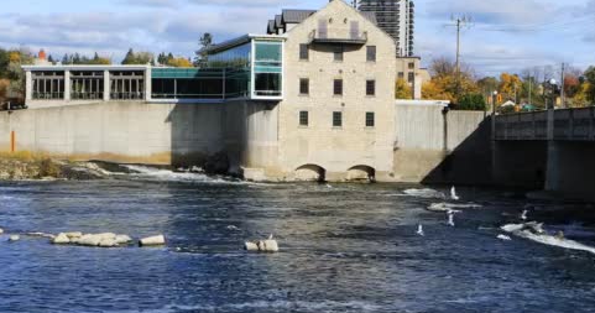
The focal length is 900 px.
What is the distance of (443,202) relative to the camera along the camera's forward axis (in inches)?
2892

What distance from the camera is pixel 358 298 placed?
114 feet

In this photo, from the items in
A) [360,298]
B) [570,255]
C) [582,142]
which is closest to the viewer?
[360,298]

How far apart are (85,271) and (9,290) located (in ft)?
14.2

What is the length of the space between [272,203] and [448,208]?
13.5 meters

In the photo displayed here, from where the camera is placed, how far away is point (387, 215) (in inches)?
2468

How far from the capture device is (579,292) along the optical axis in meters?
36.0

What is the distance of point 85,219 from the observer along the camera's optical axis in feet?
187

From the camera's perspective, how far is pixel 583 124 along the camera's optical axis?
69883mm

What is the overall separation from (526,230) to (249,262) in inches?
794

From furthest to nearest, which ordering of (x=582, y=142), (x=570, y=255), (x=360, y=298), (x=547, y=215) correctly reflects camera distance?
(x=582, y=142)
(x=547, y=215)
(x=570, y=255)
(x=360, y=298)

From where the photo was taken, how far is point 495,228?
56.1m

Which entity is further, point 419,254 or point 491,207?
point 491,207

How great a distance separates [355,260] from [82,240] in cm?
1458

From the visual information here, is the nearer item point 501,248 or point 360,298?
point 360,298

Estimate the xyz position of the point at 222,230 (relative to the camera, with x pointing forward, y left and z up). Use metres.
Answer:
(52.89, 4.45, -4.38)

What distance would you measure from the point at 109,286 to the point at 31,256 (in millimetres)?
8383

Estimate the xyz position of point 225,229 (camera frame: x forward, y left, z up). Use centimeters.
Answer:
(5348, 428, -435)

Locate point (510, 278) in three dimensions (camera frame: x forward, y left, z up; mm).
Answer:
(39033, -9285, -5345)

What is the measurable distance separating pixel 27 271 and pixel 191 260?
749cm

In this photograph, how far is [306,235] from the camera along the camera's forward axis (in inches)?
2051

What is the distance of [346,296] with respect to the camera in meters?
35.2

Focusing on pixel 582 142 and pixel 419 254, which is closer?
pixel 419 254
